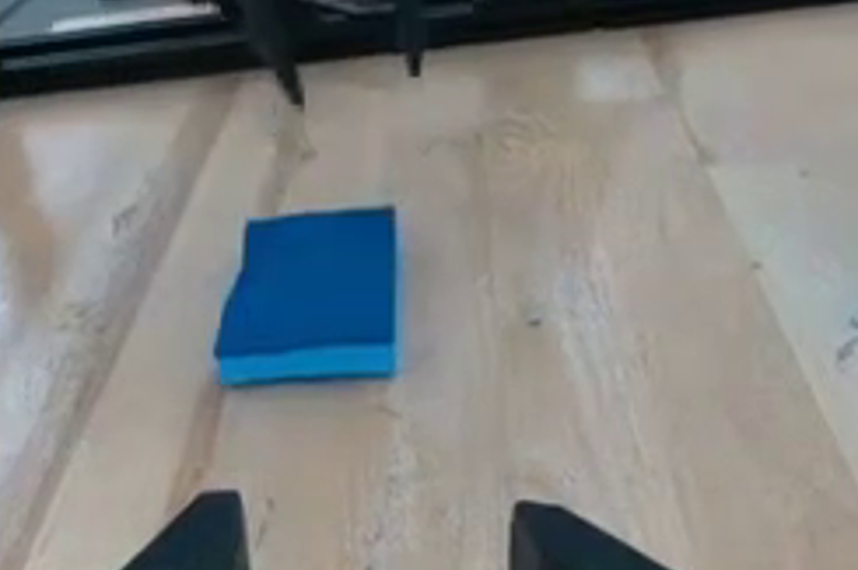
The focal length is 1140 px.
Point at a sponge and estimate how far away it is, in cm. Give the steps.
Location: (320, 295)
Opposite edges: (226, 301), (401, 291)
Size in the image = √((401 − 226)² + (301 − 291)²) = 175 px
Real size ≈ 6.6 cm
Depth = focal length × real size ÷ size in the image = 1140 × 6.6 ÷ 175 = 43.0 cm
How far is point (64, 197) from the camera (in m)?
0.58
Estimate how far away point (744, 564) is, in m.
0.29
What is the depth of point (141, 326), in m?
0.45
